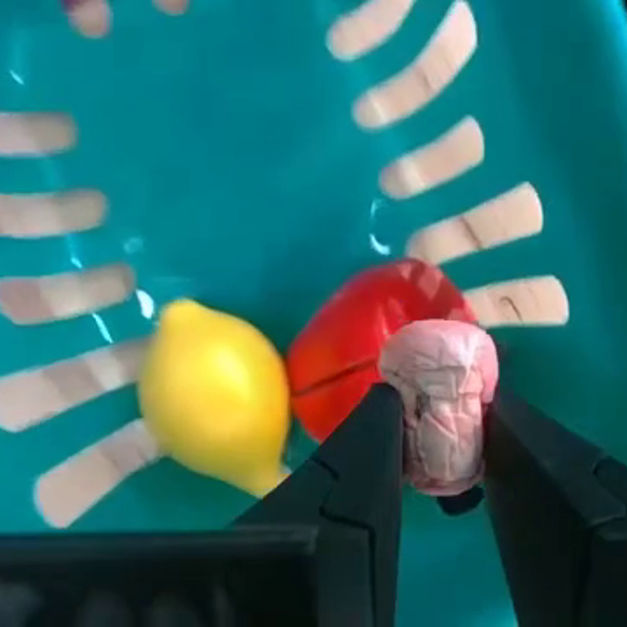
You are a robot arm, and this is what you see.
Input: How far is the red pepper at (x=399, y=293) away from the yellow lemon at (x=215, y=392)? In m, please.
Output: approx 0.060 meters
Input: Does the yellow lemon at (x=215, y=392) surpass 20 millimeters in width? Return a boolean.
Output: True
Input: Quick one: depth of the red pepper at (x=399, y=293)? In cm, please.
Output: Roughly 16.8 centimeters.
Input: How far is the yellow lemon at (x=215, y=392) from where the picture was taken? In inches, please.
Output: The camera is 6.4 inches from the yellow lemon at (x=215, y=392).
